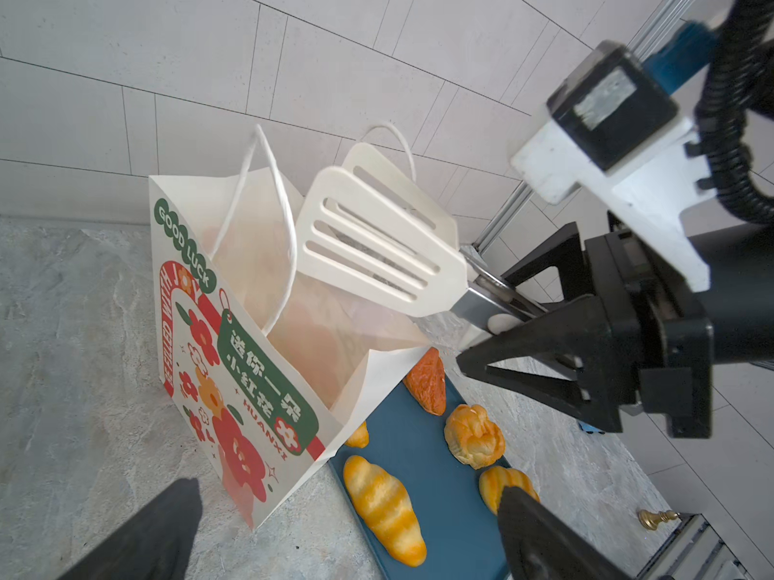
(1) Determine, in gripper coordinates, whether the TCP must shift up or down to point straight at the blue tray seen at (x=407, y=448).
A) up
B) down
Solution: B
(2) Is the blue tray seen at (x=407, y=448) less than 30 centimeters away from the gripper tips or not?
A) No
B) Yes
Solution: A
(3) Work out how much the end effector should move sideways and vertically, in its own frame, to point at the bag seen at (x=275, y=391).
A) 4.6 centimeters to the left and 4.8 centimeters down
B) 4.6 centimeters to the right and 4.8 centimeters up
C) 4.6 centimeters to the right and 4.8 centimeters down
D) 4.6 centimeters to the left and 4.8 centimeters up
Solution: A
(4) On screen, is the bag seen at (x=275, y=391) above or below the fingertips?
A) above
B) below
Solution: A
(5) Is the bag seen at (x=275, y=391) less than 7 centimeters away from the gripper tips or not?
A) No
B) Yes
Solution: A
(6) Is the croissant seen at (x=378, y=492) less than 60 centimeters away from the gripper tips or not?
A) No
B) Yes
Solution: B
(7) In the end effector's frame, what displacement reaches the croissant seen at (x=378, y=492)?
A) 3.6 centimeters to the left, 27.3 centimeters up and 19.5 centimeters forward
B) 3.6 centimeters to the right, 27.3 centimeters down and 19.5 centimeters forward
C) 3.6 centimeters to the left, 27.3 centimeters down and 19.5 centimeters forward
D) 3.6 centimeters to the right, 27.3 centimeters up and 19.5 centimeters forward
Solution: B
